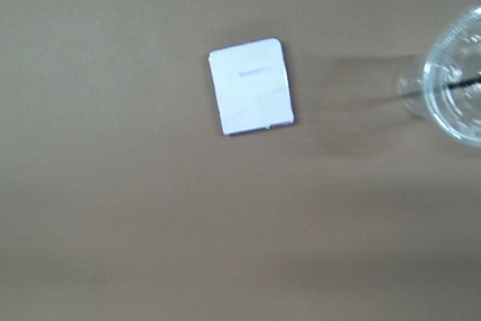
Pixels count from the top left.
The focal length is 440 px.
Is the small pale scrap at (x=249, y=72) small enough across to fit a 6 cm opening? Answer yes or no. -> No
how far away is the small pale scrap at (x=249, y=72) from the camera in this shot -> Approx. 44.4 cm
